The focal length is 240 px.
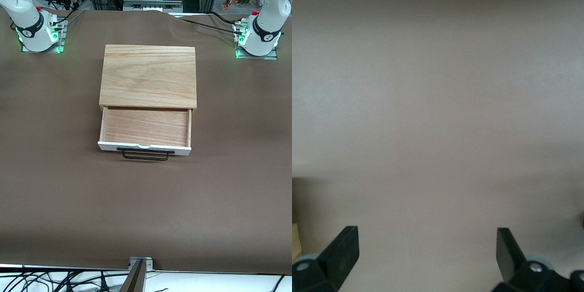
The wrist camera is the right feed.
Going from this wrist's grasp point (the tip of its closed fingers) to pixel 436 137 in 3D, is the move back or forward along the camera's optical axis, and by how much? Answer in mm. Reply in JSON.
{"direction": "forward", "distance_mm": 381}

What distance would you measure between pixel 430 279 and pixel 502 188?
299 millimetres

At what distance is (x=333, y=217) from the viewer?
0.581 meters

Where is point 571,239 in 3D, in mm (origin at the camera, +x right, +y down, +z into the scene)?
(333, 236, 574)

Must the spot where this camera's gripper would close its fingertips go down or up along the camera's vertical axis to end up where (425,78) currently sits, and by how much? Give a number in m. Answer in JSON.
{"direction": "up", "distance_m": 0.211}

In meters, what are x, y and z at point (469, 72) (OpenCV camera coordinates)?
(0.069, -0.164, 0.520)

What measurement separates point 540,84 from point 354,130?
43.7cm

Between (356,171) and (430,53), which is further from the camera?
(356,171)

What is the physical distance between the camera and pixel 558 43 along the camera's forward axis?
0.504 meters

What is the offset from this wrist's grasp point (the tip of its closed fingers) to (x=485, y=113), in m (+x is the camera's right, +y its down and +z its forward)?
(0.114, -0.134, 0.369)

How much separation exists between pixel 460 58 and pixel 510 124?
0.186 m

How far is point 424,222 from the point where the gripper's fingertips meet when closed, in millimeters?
432

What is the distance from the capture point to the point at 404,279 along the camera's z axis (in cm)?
60.2

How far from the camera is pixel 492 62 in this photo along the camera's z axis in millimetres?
515

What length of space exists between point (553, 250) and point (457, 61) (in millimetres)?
518

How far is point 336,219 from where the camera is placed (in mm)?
582

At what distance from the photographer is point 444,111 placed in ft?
1.754

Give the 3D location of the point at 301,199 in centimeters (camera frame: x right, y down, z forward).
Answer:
(-33.1, 13.1, 57.7)

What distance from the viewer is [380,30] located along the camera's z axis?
0.512m

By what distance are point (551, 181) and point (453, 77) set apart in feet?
1.112

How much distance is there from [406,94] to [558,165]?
0.391 m

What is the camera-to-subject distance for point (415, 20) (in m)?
0.507

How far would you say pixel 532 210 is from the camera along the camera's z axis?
565 millimetres

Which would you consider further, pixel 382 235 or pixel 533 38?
pixel 382 235
